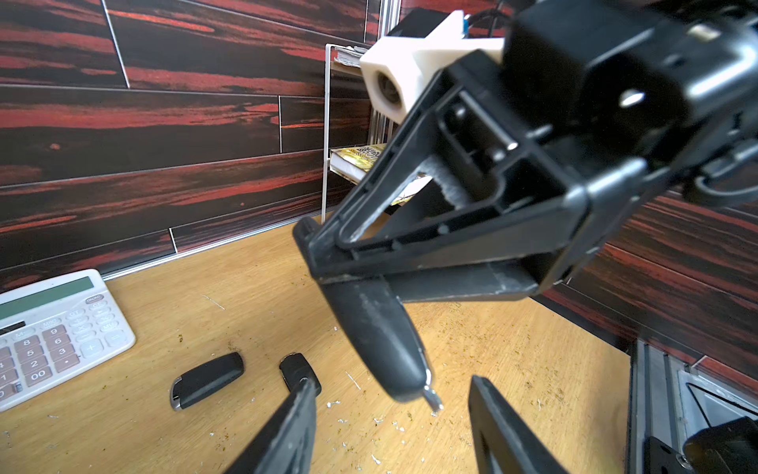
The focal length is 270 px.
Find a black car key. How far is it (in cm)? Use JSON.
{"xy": [211, 376], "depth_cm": 32.3}
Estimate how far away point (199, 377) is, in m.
0.321
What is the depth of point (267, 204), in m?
0.643
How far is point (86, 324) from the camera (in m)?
0.345
